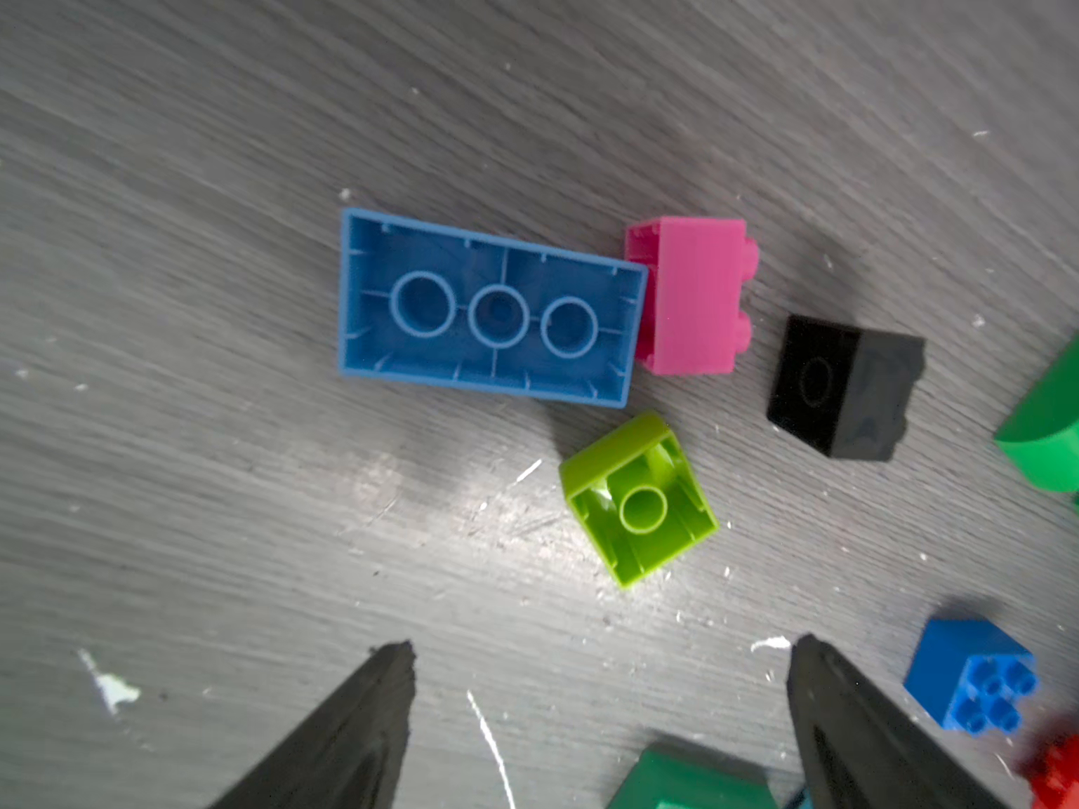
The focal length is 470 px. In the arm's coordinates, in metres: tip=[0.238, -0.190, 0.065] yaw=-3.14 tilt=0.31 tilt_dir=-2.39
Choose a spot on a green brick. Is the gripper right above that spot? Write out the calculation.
Green brick: at (633, 492)
Where the gripper would land: (557, 533)
Error right in the image ~ 0.017 m
Error up in the image ~ 0.021 m
Image right, in the arm's axes = (cos(yaw), sin(yaw)) = (cos(-3.14), sin(-3.14)) = (-1.000, -0.002)
Image up, in the arm's axes = (-sin(yaw), cos(yaw)) = (0.002, -1.000)
Move = error right * image right + error up * image up = 0.017 * (-1.000, -0.002) + 0.021 * (0.002, -1.000) = (-0.017, -0.021) m
Goal = tip + move = (0.238, -0.190) + (-0.017, -0.021) = (0.221, -0.211) m
Distance to move = sqrt((-0.017)**2 + (-0.021)**2) = 0.027 m
Lined up (within 0.02 m)? 0.027 >= 0.02, so no
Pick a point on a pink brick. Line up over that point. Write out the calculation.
Pink brick: at (698, 255)
Where the gripper would land: (557, 533)
Error right in the image ~ 0.027 m
Error up in the image ~ 0.076 m
Image right, in the arm's axes = (cos(yaw), sin(yaw)) = (cos(-3.14), sin(-3.14)) = (-1.000, -0.002)
Image up, in the arm's axes = (-sin(yaw), cos(yaw)) = (0.002, -1.000)
Move = error right * image right + error up * image up = 0.027 * (-1.000, -0.002) + 0.076 * (0.002, -1.000) = (-0.027, -0.076) m
Goal = tip + move = (0.238, -0.190) + (-0.027, -0.076) = (0.211, -0.266) m
Distance to move = sqrt((-0.027)**2 + (-0.076)**2) = 0.081 m
Lined up before the move (within 0.02 m)? 0.081 >= 0.02, so no
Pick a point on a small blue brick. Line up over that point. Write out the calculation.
Small blue brick: at (970, 676)
Where the gripper would land: (557, 533)
Error right in the image ~ 0.149 m
Error up in the image ~ -0.063 m
Image right, in the arm's axes = (cos(yaw), sin(yaw)) = (cos(-3.14), sin(-3.14)) = (-1.000, -0.002)
Image up, in the arm's axes = (-sin(yaw), cos(yaw)) = (0.002, -1.000)
Move = error right * image right + error up * image up = 0.149 * (-1.000, -0.002) + (-0.063) * (0.002, -1.000) = (-0.149, 0.063) m
Goal = tip + move = (0.238, -0.190) + (-0.149, 0.063) = (0.089, -0.127) m
Distance to move = sqrt((-0.149)**2 + 0.063**2) = 0.162 m
Lined up before the move (within 0.02 m)? 0.162 >= 0.02, so no
